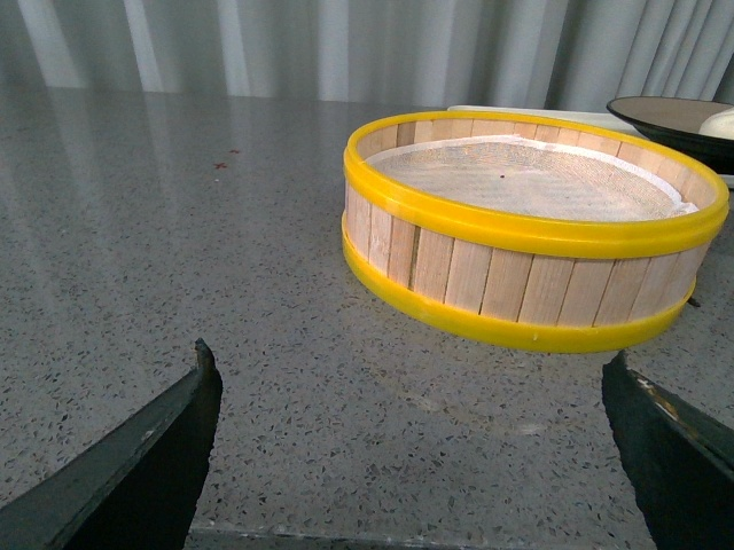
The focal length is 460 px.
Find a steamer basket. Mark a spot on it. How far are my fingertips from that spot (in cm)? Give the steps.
Where the fingertips would meet: at (406, 378), depth ≈ 10.2 cm
Steamer basket: at (498, 277), depth ≈ 20.6 cm
Forward = object depth - fingertip depth = 20.6 - 10.2 = 10.4 cm
Right of the fingertips ≈ 5.0 cm
Down from the fingertips ≈ -2.3 cm
Total distance = √(forward² + right² + down²) = √(10.4² + 5.0² + (-2.3)²) = 11.8 cm
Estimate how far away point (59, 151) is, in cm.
45.7
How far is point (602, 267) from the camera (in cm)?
19.7
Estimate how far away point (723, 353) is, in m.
0.227
